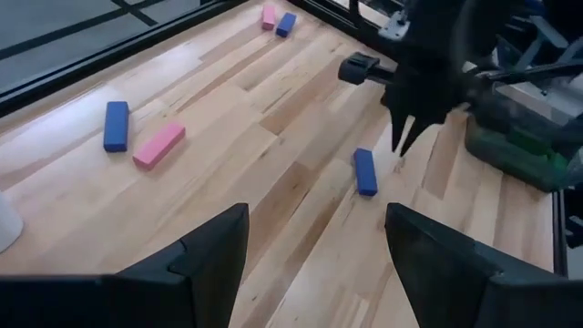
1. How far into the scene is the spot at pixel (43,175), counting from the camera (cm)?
Depth: 33.4 centimeters.
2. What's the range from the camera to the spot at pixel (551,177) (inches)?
Its depth is about 19.9 inches.
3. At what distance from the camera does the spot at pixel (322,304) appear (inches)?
The depth is 12.9 inches.
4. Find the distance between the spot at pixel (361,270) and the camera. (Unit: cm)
I'd estimate 36.2 centimeters.
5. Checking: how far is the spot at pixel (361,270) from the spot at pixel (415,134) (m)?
Somewhere around 0.176 meters.
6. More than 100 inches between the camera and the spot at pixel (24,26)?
no
